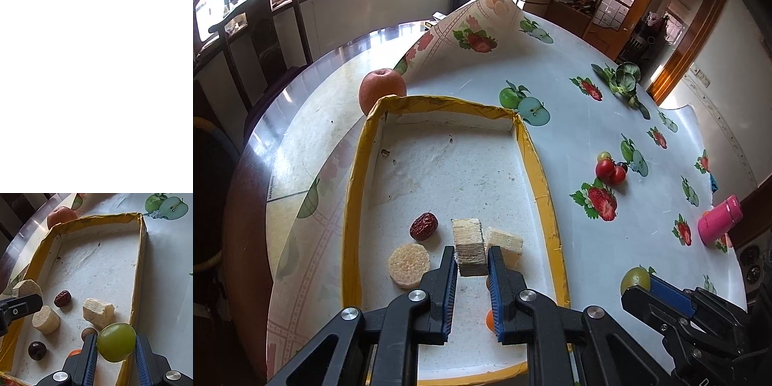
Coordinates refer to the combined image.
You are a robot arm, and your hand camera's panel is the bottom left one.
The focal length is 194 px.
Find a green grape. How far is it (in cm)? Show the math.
Location: (117, 342)
Opposite edges: (115, 362), (117, 322)
Size in the image = √((117 − 115)² + (362 − 322)²) = 40 px
Actual size ≈ 2.7 cm
Distance = focal length × actual size ÷ size in the image = 194 × 2.7 ÷ 40 = 13.1 cm
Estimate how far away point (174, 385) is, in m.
0.071
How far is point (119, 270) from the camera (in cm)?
30.2
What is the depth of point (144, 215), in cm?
35.8
